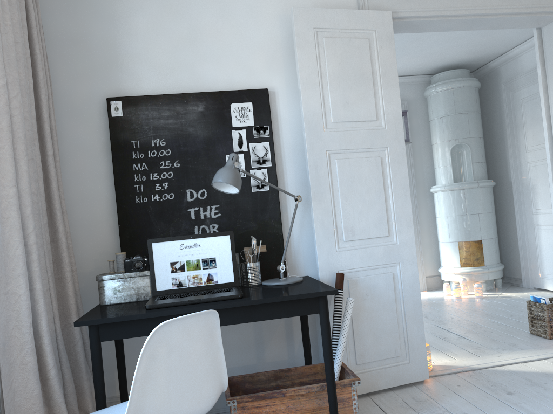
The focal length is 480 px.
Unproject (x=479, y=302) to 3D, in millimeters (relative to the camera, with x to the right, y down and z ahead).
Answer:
(2215, 943, 5217)

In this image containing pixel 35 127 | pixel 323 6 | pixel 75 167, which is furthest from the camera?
pixel 323 6

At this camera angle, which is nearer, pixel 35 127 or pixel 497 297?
pixel 35 127

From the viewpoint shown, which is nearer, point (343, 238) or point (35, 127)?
point (35, 127)

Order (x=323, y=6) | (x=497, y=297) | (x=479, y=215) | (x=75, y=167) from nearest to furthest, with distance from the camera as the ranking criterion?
(x=75, y=167) < (x=323, y=6) < (x=497, y=297) < (x=479, y=215)

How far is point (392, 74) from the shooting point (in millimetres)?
3000

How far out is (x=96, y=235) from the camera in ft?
9.16

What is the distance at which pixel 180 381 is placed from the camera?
1.60m

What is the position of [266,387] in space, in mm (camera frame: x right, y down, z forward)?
(-54, 936, 2608)

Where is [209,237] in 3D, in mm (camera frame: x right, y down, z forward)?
(-349, 116, 2506)

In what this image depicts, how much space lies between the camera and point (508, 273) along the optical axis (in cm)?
618

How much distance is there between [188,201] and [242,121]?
1.89 ft

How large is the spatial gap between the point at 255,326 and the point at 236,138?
1143mm

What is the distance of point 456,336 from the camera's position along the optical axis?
13.0ft

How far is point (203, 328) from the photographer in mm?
1642

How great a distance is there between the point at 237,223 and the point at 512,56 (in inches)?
177

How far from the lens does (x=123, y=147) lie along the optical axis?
2771mm

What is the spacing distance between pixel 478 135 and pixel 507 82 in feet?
2.24

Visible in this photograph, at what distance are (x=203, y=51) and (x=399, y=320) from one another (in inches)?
80.3

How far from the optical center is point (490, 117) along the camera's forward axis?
6.23m

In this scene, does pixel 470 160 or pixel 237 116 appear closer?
pixel 237 116

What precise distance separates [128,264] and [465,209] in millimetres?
4492

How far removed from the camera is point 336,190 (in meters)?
2.86
